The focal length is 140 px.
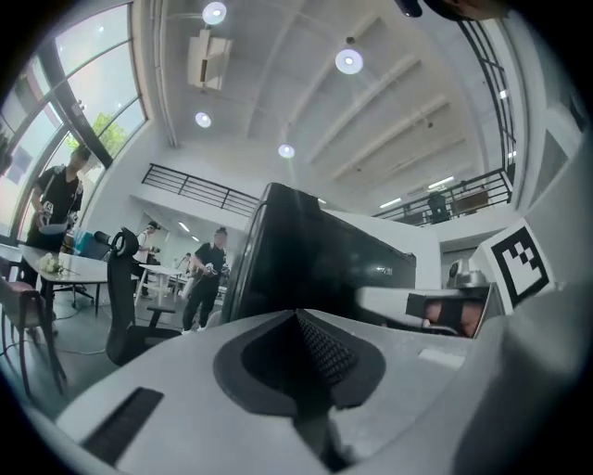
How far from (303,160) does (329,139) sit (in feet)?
5.31

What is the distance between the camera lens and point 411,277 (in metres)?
0.28

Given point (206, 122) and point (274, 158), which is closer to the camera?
point (206, 122)

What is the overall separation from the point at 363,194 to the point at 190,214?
306.26 inches

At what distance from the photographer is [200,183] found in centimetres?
410.3

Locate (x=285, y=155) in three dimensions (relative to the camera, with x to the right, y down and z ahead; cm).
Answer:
(-33.2, -281.4, 436.4)

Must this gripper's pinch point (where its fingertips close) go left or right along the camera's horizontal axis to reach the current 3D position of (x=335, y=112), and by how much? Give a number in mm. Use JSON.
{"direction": "right", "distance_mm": 1353}

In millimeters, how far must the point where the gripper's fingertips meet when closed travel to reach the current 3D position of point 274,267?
45

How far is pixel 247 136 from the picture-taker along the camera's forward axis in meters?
4.85

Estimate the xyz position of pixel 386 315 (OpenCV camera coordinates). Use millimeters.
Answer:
(94, 80, 118)

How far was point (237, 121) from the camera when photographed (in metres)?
4.12

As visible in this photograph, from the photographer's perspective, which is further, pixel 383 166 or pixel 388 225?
pixel 383 166

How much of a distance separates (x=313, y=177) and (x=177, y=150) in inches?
228.22

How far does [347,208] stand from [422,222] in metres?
4.11

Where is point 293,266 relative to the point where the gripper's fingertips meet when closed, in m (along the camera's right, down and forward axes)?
(-0.010, -0.023, 0.034)

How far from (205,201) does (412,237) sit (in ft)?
18.02

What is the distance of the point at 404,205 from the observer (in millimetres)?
3624

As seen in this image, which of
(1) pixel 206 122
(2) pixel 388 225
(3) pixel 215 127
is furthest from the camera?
(3) pixel 215 127

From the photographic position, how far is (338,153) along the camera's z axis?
5.20 meters

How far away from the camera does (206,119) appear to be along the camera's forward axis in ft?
9.92

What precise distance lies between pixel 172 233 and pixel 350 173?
8810 millimetres

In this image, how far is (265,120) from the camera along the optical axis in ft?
13.55

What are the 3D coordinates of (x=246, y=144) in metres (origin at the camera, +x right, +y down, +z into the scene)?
(-2.001, -3.856, 4.968)

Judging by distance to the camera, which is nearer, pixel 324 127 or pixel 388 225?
pixel 388 225

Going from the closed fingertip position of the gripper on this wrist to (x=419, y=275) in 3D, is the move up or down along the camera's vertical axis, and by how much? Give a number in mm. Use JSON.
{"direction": "down", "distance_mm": 490}

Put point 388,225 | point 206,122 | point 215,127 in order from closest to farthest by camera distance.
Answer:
1. point 388,225
2. point 206,122
3. point 215,127

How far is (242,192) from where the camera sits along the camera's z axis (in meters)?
4.72
